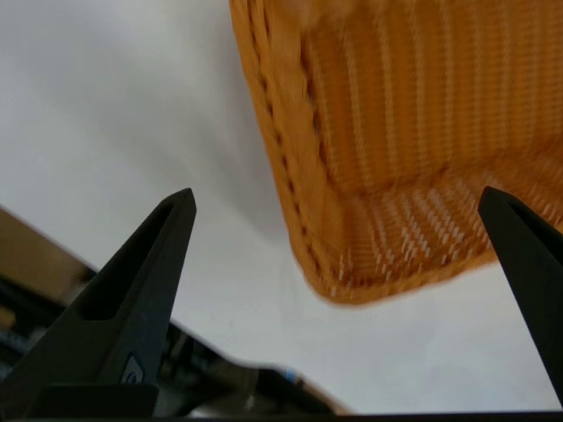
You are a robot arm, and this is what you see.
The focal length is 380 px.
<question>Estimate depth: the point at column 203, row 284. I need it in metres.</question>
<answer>0.302 m</answer>
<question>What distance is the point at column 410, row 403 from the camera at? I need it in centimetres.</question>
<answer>38.1 cm</answer>
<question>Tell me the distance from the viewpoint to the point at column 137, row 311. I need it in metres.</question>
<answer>0.080 m</answer>
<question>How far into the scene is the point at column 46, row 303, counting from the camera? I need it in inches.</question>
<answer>12.7 in</answer>
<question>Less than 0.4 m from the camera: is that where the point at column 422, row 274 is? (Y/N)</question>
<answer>Y</answer>
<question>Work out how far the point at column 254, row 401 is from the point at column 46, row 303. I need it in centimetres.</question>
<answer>21.7 cm</answer>
